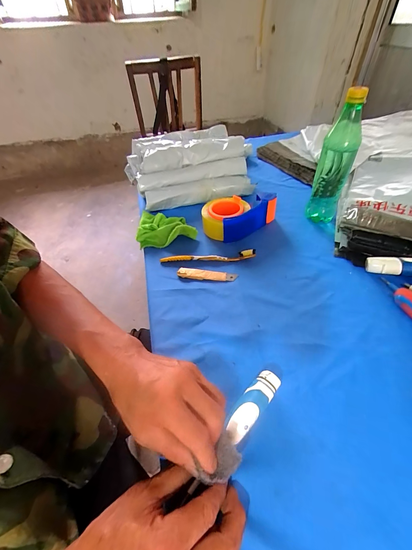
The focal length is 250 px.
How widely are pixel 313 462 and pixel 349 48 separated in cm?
195.8

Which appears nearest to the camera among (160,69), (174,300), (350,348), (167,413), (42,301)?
(167,413)

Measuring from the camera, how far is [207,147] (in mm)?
639

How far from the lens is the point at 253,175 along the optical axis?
2.374ft

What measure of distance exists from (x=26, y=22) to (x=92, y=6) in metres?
0.49

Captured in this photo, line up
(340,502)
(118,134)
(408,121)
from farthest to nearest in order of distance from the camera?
(118,134) → (408,121) → (340,502)

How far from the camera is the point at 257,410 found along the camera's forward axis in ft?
0.89

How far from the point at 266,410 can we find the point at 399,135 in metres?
1.03

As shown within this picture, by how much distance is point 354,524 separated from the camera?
0.767 feet

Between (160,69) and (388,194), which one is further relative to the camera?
(160,69)

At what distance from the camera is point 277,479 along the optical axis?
0.26 metres

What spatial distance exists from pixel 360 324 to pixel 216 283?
0.23 metres

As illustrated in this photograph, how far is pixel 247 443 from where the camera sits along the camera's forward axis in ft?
0.91

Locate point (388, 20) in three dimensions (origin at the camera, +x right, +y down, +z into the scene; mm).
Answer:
(961, -1341, 1308)

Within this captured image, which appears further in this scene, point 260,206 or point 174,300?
point 260,206

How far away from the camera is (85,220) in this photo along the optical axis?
1.75m

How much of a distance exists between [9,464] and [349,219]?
63.9cm

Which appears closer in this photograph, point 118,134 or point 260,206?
point 260,206

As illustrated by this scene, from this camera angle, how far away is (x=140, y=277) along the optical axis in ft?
4.41

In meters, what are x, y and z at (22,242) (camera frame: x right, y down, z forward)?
(-0.245, -0.043, 0.332)

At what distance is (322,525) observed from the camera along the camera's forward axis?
23.4 centimetres

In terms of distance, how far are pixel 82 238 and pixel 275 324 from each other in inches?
61.96

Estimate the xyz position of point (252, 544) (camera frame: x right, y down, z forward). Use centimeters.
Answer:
(4.2, 24.3, 22.4)
